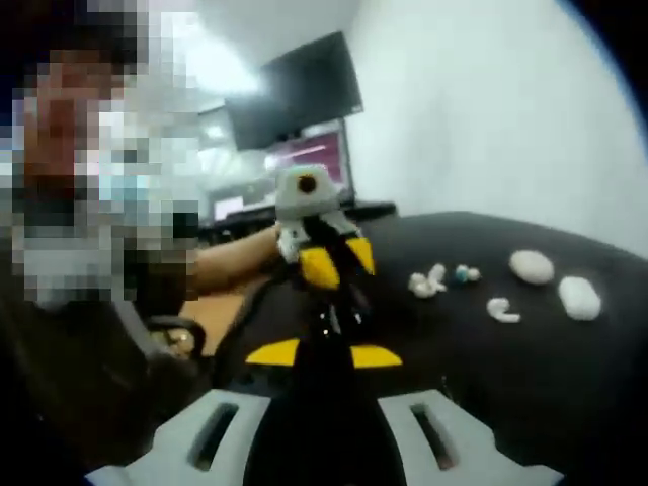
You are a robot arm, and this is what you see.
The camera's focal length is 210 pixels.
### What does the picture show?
A white, black and yellow gripper reaches over a dark table with small white objects on it, while a person with a pixelated face sits at the left near some screens.

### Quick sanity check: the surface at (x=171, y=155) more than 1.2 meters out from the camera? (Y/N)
Y.

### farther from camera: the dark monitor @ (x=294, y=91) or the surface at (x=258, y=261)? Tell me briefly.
Farther: the dark monitor @ (x=294, y=91)

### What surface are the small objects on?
A dark tabletop

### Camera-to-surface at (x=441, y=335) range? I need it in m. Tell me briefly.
Estimated at 0.128 meters.

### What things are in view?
Gripper parts with yellow pads, several small white objects, a dark table, monitors, a white wall and a person.

